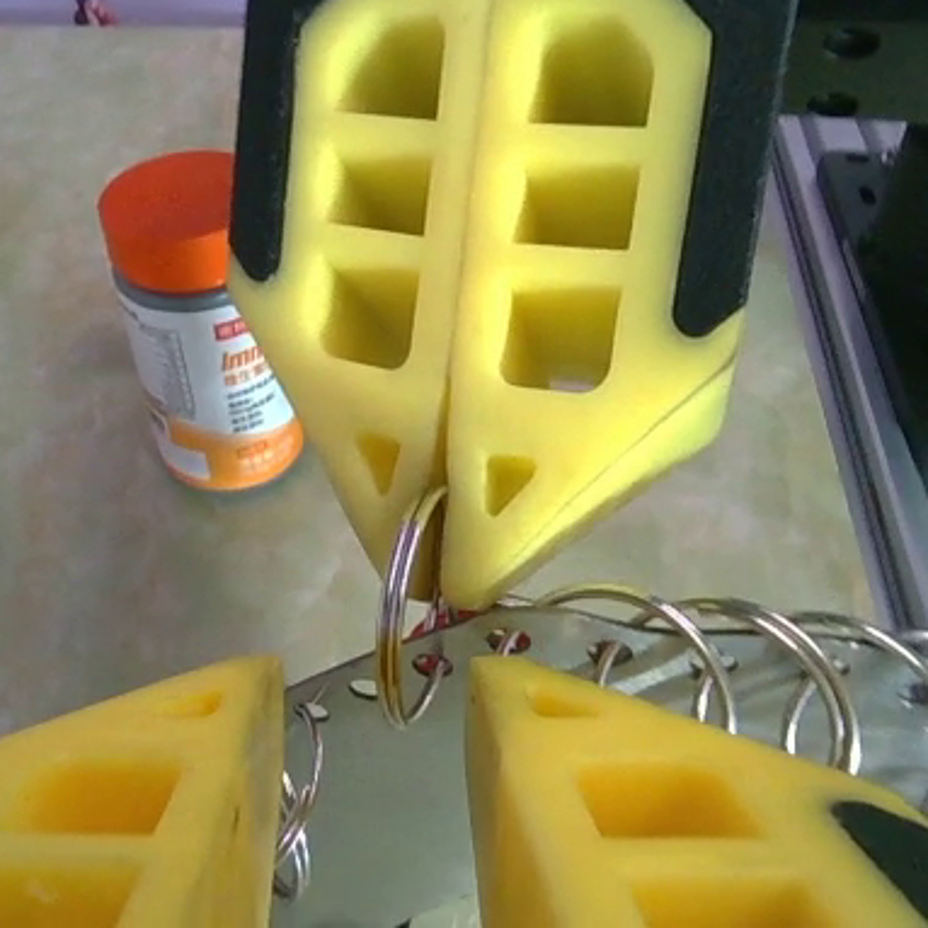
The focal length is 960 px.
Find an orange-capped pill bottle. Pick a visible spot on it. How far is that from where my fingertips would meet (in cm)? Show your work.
Where the fingertips would meet: pixel (372, 643), depth: about 9.5 cm
Orange-capped pill bottle: pixel (224, 420), depth: about 30.6 cm
Ahead = object depth - fingertip depth = 30.6 - 9.5 = 21.1 cm
Right of the fingertips: about -4.5 cm
Down from the fingertips: about -0.6 cm
Total distance = sqrt(ahead^2 + right^2 + down^2) = sqrt(21.1^2 + (-4.5)^2 + (-0.6)^2) = 21.6 cm
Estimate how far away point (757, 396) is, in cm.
35.7
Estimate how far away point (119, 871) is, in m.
0.058
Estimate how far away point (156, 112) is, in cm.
57.5
